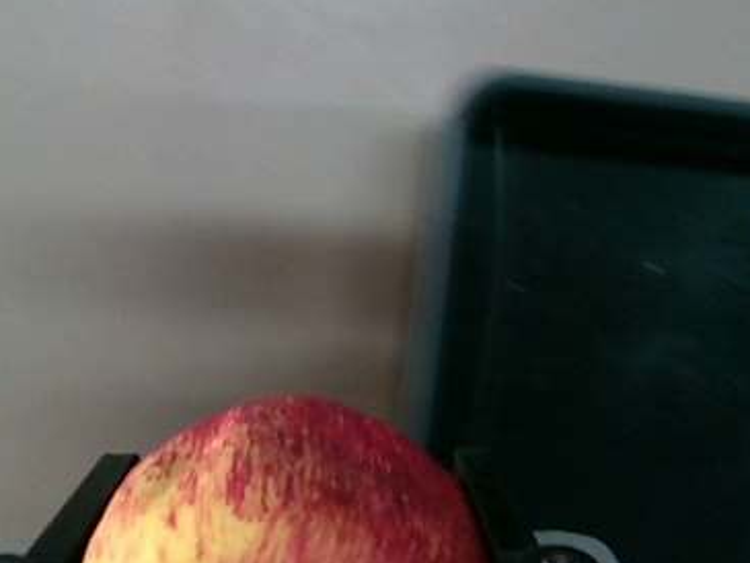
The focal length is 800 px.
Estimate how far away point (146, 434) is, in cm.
29.2
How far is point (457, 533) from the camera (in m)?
0.123
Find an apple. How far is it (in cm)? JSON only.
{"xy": [286, 535], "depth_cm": 11.2}
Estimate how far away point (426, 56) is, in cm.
28.6
